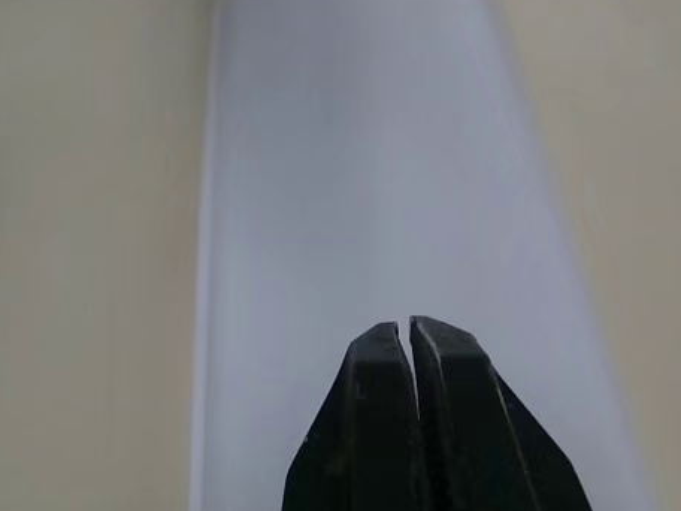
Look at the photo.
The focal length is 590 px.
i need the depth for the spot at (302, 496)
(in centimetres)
Somewhere near 6.2 centimetres.
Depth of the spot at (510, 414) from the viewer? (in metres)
0.069 metres or so.
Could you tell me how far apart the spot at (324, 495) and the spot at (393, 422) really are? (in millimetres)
Just about 11 millimetres.
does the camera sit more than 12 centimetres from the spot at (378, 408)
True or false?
False.
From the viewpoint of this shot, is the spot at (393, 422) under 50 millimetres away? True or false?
False.
